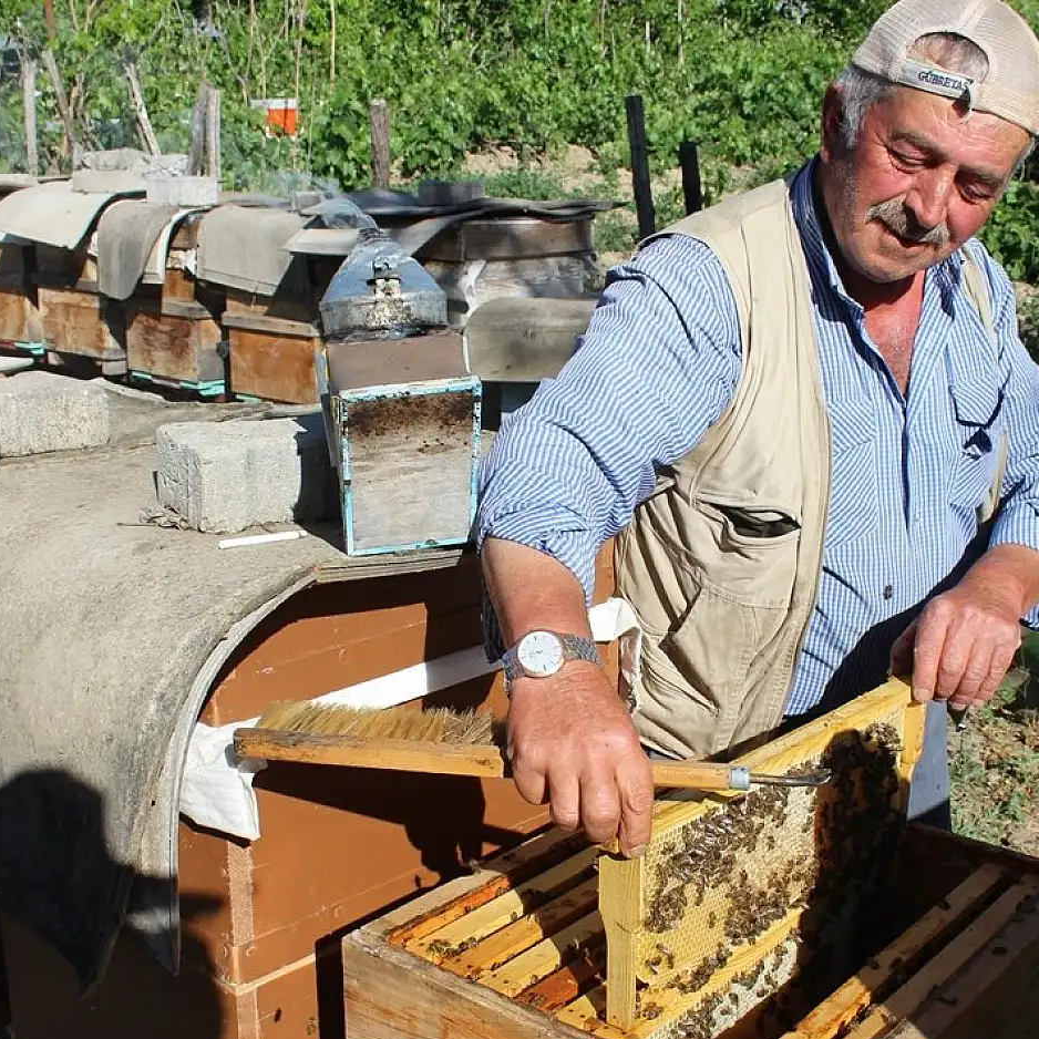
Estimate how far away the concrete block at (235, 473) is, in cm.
276.4
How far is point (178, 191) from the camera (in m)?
5.22
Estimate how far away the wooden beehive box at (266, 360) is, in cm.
487.9
